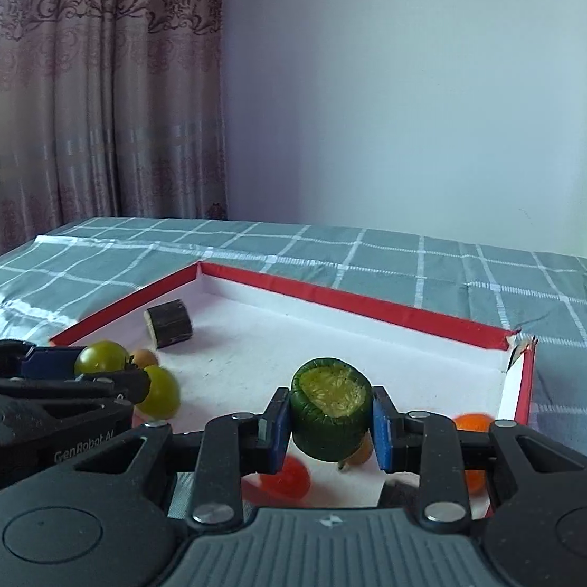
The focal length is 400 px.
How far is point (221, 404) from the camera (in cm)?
25.5
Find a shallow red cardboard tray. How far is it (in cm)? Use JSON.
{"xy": [259, 325], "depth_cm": 34.7}
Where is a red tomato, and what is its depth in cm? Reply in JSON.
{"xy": [291, 481], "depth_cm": 17.9}
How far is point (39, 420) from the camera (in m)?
0.090
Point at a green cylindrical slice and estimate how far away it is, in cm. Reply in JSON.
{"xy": [329, 395], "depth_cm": 13.0}
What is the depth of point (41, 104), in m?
0.684
